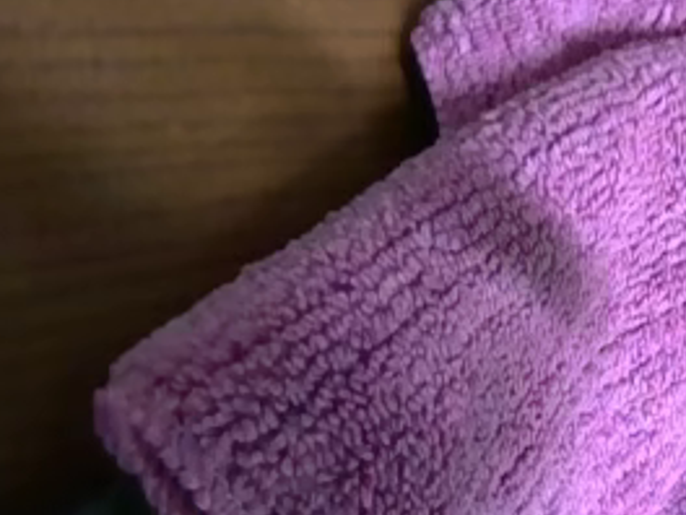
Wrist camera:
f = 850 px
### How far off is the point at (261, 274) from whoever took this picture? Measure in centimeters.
11.4 cm.

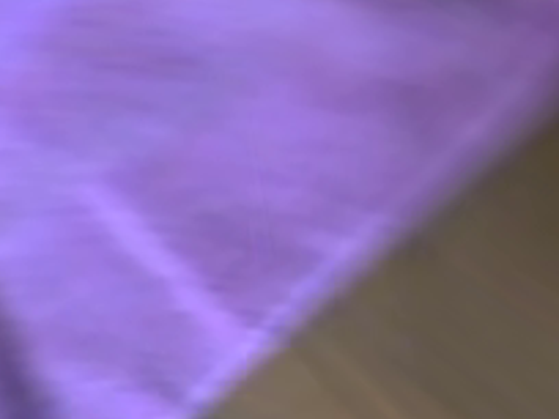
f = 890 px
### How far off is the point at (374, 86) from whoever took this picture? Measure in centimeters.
29.2 cm.

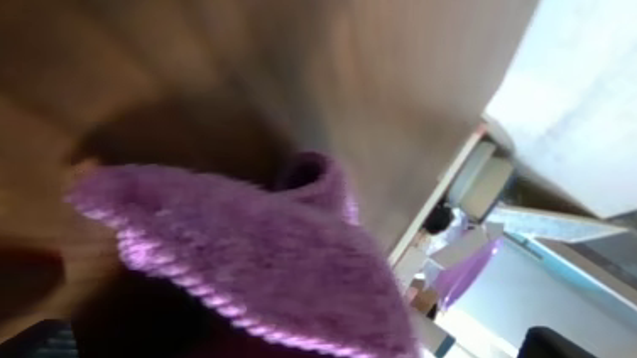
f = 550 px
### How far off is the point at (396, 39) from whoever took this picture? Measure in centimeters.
20.5 cm.

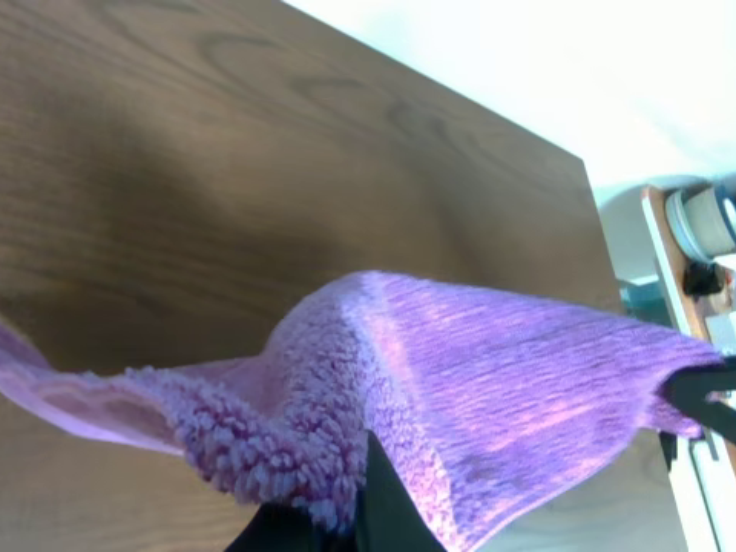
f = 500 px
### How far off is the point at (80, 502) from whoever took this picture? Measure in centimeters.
27.9 cm.

